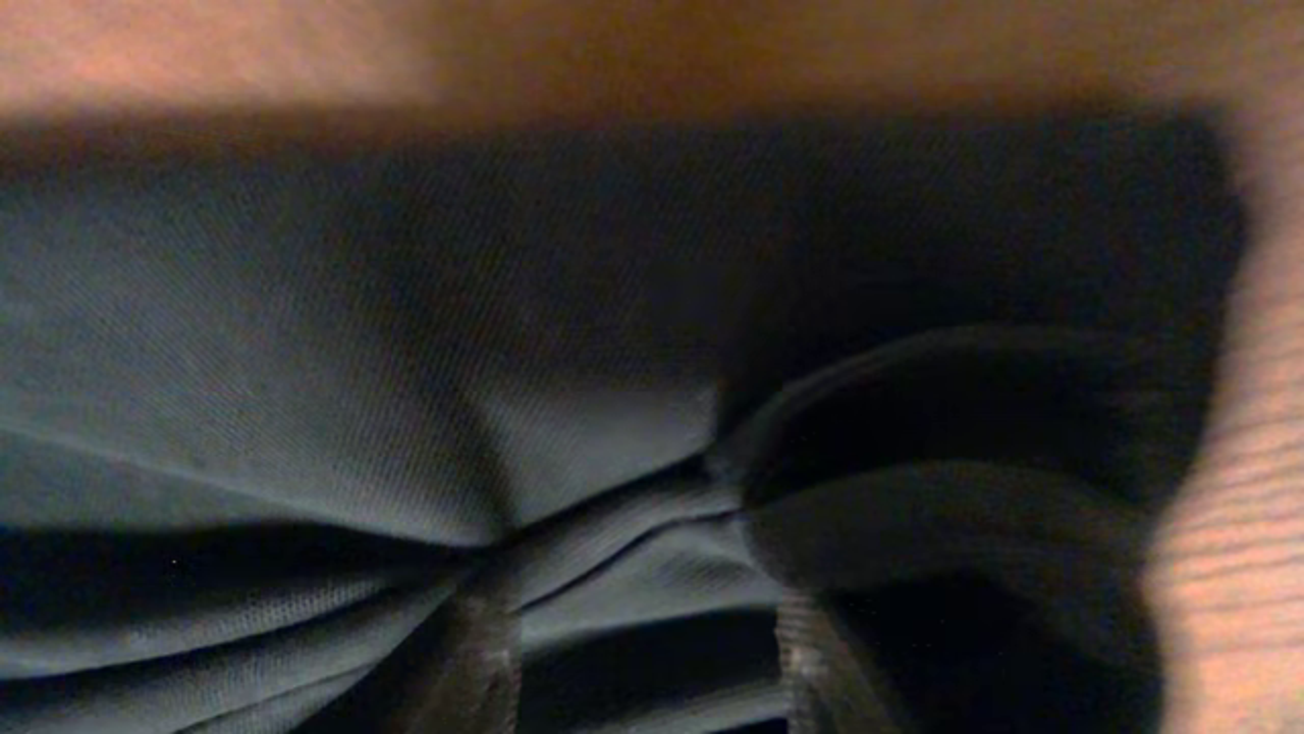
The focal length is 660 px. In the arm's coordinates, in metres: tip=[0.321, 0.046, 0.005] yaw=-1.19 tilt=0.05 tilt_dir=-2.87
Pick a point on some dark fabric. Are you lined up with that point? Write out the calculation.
Dark fabric: at (648, 378)
Where the gripper would land: (646, 509)
Gap right in the image ≈ 0.001 m
Gap up in the image ≈ 0.026 m
Image right, in the arm's axes = (cos(yaw), sin(yaw)) = (cos(-1.19), sin(-1.19)) = (0.372, -0.928)
Image up, in the arm's axes = (-sin(yaw), cos(yaw)) = (0.928, 0.372)
Move = gap right × image right + gap up × image up = 0.001 × (0.372, -0.928) + 0.026 × (0.928, 0.372) = (0.025, 0.009) m
Target = tip + move = (0.321, 0.046) + (0.025, 0.009) = (0.346, 0.055) m
Length of the move = √(0.025² + 0.009²) = 0.027 m
Lined up (within 0.02 m)? 0.027 ≥ 0.02, so no
